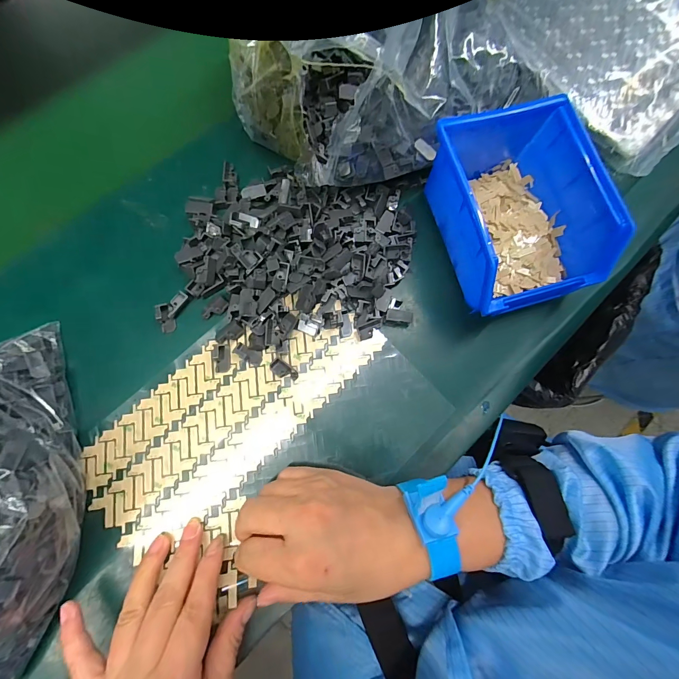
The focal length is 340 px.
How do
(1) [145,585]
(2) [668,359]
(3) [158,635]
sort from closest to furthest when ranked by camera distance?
(3) [158,635] < (1) [145,585] < (2) [668,359]

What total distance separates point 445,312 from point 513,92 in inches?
7.73

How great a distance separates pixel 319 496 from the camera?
205mm

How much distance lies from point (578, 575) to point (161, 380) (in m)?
0.31

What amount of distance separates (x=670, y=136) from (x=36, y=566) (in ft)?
1.97

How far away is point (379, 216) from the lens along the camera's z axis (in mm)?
294

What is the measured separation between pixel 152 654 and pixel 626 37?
2.093 ft

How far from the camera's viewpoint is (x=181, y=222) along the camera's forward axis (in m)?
0.29

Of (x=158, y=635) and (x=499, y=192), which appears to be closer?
(x=158, y=635)

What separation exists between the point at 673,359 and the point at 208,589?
0.74 m

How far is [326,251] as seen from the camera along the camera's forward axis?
10.82 inches

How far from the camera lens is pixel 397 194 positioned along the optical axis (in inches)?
11.77

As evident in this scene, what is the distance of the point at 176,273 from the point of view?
0.28 metres

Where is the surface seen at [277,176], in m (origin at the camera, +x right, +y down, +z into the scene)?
(-0.055, -0.144, 0.298)

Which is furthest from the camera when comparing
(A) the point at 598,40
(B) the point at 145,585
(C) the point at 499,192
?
(A) the point at 598,40

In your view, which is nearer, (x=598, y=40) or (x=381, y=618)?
(x=381, y=618)

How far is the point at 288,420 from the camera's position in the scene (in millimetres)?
260

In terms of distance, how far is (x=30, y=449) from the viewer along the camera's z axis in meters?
0.21

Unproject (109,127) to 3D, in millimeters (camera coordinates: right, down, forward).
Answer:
(-229, -211, 336)

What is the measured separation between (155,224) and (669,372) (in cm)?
81.7

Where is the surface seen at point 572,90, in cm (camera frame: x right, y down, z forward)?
(22.2, -23.8, 32.2)

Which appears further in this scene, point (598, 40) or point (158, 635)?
point (598, 40)

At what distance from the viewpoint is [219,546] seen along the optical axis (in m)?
0.23
